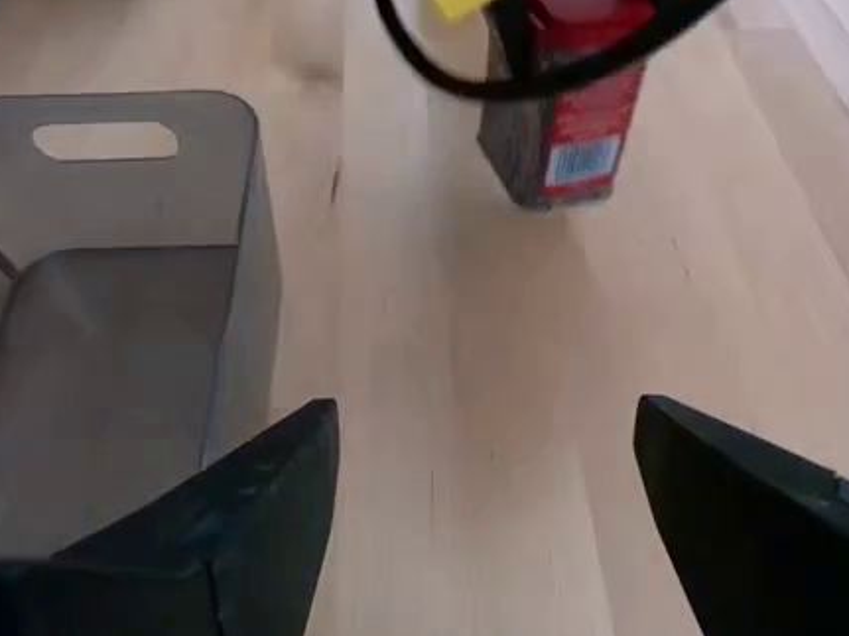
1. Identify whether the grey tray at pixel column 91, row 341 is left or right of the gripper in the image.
left
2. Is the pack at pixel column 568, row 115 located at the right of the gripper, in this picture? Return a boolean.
true
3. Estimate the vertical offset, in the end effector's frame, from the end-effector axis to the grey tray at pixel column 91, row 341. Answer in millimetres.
down: 52mm
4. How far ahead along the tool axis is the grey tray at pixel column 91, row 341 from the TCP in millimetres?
160mm
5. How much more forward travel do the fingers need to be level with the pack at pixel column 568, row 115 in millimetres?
147mm
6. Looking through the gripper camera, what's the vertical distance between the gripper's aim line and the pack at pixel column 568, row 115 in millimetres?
up: 43mm
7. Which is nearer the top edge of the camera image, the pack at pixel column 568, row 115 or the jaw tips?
the pack at pixel column 568, row 115
